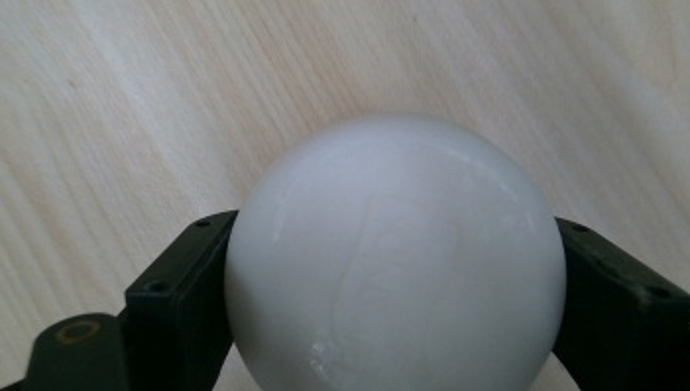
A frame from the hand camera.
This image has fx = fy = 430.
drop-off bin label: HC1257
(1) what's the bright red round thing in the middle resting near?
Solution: The round thing isn't red, it's white to pale grey, and it sits between the two jaws.
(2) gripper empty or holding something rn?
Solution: holding something
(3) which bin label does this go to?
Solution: It goes to the bin labelled HC1257.
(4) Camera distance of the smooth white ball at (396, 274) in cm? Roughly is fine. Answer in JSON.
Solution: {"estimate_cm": 7}
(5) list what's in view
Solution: A smooth white ball, two black gripper jaws and a pale wood-grain surface.
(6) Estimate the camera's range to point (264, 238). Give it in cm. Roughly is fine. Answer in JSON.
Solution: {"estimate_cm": 7}
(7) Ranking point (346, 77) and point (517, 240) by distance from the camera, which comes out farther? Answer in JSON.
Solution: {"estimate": "point (346, 77)"}
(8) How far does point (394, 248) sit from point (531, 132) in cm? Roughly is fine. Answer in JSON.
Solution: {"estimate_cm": 7}
